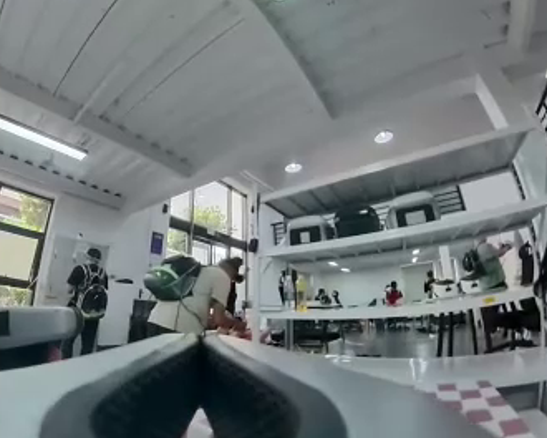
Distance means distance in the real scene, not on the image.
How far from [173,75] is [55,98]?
135.4 cm

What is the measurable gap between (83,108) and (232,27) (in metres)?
1.59

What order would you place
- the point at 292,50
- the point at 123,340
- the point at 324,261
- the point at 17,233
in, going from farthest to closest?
the point at 123,340, the point at 17,233, the point at 324,261, the point at 292,50

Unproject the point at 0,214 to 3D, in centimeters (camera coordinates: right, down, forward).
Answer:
(-431.0, -2.6, 249.1)

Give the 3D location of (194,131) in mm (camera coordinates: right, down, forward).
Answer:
(-925, -1074, 2832)

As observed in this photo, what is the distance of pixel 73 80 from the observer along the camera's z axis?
5.636ft

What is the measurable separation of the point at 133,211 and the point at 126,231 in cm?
51.1

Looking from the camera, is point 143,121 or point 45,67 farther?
point 143,121

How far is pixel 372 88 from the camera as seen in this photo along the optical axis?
248.4 cm

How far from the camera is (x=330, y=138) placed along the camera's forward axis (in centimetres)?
272.8

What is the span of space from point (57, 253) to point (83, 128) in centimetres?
204.6

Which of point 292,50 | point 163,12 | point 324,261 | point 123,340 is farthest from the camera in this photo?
point 123,340

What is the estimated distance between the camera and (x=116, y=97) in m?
2.06

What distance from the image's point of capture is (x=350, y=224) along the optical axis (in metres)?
1.87

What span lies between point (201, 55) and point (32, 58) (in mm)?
1632

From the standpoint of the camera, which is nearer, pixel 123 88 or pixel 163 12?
pixel 163 12

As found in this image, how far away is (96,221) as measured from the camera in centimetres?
388.7

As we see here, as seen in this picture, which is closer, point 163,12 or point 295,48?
point 163,12

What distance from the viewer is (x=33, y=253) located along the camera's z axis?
9.696 ft

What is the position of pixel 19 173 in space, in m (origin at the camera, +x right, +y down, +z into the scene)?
(-3.994, -0.733, 2.620)

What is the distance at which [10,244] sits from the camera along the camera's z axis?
2.61 metres

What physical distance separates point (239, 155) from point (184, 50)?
152.0 centimetres

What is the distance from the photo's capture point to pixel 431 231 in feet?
4.77
